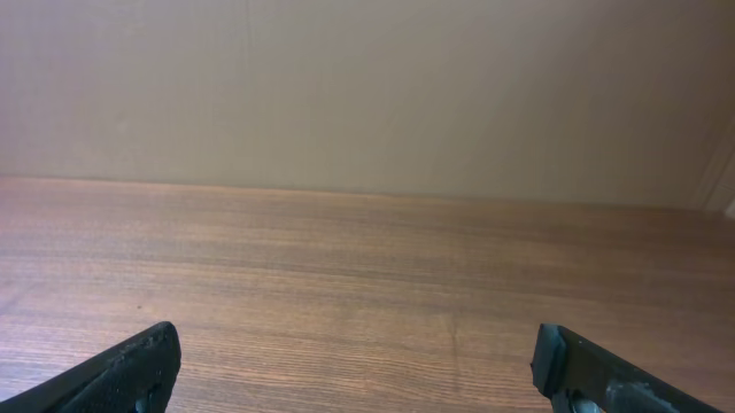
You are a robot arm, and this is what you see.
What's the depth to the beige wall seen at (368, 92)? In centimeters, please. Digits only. 56.8
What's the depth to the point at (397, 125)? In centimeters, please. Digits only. 58.7
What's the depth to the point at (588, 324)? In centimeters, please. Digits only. 36.5
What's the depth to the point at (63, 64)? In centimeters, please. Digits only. 58.6
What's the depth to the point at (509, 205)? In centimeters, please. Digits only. 60.3
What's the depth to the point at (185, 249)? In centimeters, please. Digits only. 46.7
